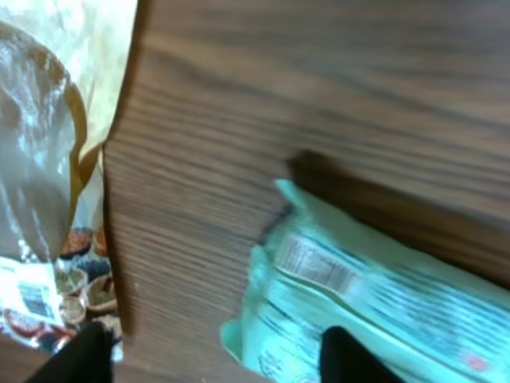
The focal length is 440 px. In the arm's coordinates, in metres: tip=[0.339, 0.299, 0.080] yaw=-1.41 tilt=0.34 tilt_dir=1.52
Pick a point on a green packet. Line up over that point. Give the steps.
Green packet: at (507, 366)
Spot straight below the gripper: (291, 222)
Gap right in the image ~ 0.072 m
Gap up in the image ~ -0.036 m
Image right, in the arm's axes = (cos(yaw), sin(yaw)) = (cos(-1.41), sin(-1.41)) = (0.160, -0.987)
Image up, in the arm's axes = (-sin(yaw), cos(yaw)) = (0.987, 0.160)
Move = gap right * image right + gap up * image up = 0.072 * (0.160, -0.987) + (-0.036) * (0.987, 0.160) = (-0.024, -0.077) m
New position = tip + move = (0.339, 0.299) + (-0.024, -0.077) = (0.315, 0.222) m
Length of the move = sqrt((-0.024)**2 + (-0.077)**2) = 0.081 m
Already lined up (within 0.02 m)? 0.081 >= 0.02, so no
